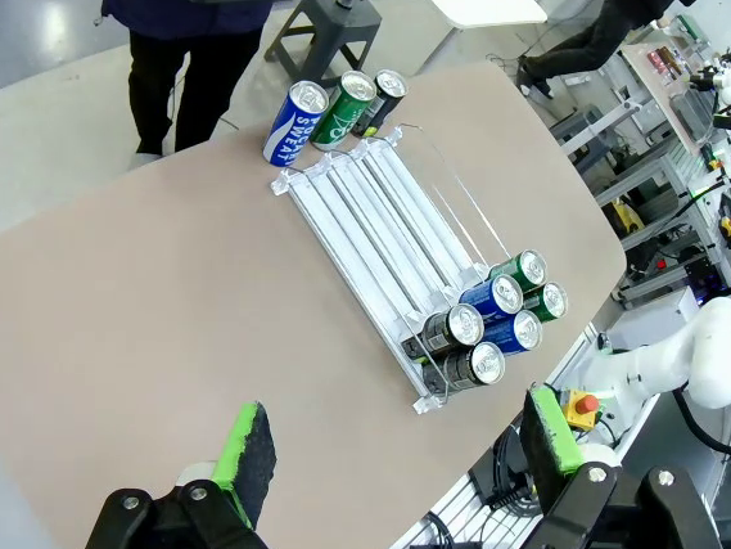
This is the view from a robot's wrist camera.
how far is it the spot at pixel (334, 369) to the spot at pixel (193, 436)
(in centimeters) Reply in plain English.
They're about 19.7cm apart.
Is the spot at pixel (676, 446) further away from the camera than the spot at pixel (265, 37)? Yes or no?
no
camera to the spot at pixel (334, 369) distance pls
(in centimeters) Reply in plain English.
The camera is 58.8cm from the spot at pixel (334, 369).
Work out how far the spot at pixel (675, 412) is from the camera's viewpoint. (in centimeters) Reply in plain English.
Depth: 103.3cm.
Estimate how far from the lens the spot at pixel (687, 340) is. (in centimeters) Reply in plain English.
Its depth is about 77.7cm.
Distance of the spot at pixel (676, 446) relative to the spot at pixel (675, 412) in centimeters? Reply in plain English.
That's roughly 9.7cm.
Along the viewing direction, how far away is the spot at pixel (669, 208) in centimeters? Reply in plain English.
224.3cm, roughly.
